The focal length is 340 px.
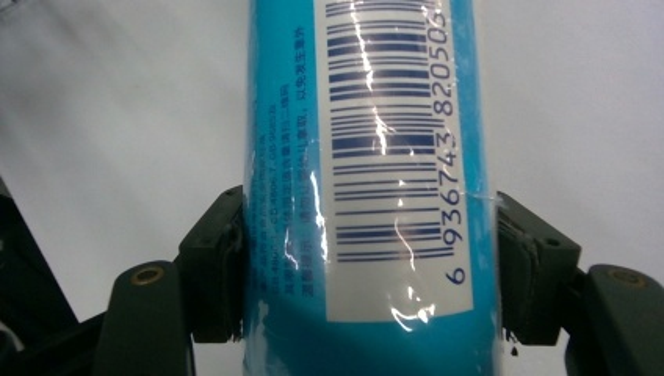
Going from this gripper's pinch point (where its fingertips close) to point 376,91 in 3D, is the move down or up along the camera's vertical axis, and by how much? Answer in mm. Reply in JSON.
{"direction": "up", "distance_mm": 25}

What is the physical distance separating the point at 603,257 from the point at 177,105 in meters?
0.230

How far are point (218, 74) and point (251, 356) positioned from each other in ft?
0.555

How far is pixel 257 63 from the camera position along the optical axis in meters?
0.075

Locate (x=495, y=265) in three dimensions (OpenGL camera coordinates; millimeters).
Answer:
(36, -17, -73)

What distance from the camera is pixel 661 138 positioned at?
15.8cm

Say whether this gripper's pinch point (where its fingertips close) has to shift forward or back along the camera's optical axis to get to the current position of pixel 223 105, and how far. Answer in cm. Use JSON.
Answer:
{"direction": "forward", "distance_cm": 8.1}

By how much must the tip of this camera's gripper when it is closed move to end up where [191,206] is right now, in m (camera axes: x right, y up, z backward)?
(-0.084, -0.003, -0.072)

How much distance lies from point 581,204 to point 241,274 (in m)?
0.158

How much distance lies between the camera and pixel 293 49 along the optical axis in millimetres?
69

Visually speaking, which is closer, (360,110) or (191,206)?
(360,110)

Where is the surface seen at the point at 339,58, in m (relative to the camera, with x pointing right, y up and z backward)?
(0.001, 0.025, -0.066)

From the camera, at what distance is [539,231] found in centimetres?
7.4

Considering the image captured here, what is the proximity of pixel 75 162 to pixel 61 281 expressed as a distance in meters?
0.068

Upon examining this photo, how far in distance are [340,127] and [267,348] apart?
0.046m

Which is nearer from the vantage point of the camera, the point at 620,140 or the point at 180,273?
the point at 180,273

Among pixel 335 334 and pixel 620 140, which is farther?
pixel 620 140

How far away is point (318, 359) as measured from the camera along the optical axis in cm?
6.2

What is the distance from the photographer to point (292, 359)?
65 millimetres

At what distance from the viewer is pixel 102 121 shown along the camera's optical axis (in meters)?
0.202

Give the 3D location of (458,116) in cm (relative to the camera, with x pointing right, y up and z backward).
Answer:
(2.5, 1.4, -6.8)

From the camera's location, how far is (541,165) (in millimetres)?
163

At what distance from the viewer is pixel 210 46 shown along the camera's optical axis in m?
0.202

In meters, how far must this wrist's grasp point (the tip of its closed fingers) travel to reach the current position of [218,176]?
0.102

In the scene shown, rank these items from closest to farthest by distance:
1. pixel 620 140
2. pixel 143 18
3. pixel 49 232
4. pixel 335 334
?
pixel 335 334
pixel 620 140
pixel 49 232
pixel 143 18

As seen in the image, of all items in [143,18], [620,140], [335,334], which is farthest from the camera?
[143,18]

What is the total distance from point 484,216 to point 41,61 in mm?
274
